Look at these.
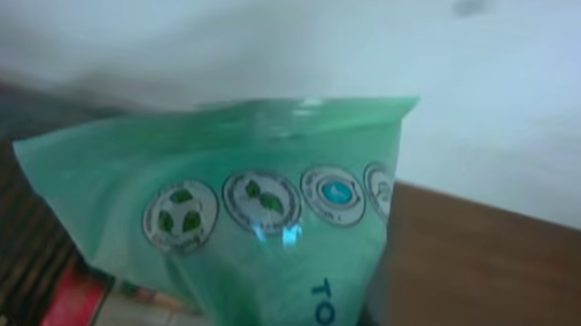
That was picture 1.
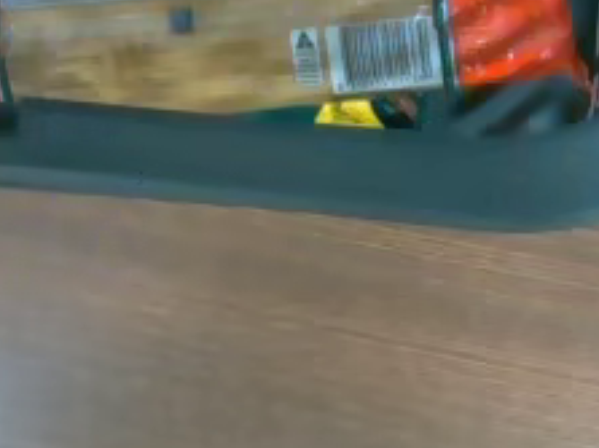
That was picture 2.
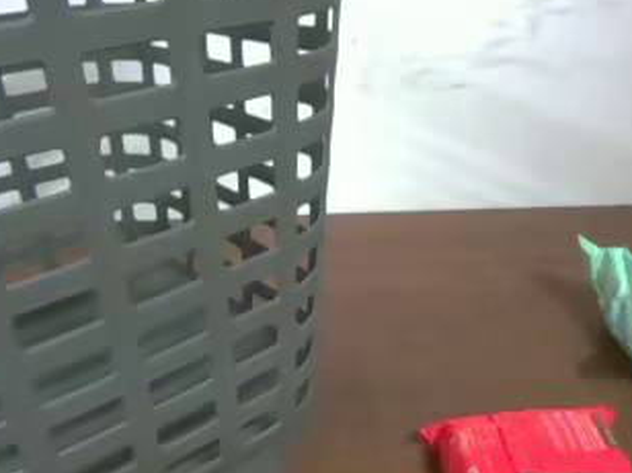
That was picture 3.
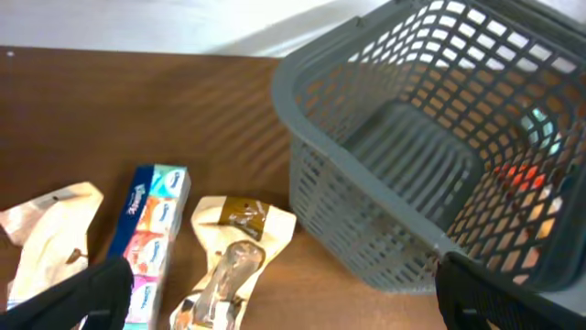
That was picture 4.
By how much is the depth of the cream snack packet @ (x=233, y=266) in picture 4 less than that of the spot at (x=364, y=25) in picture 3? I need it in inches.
6.3 inches
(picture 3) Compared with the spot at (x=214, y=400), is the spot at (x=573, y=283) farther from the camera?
yes
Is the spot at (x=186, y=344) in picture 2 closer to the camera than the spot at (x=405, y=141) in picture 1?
yes
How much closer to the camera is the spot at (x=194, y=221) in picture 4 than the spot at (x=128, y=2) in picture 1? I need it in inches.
3.1 inches
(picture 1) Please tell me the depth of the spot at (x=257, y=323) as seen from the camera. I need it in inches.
approx. 2.7 inches
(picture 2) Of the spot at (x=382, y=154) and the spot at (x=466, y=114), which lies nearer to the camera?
the spot at (x=382, y=154)
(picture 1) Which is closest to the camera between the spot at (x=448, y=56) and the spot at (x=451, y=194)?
the spot at (x=448, y=56)
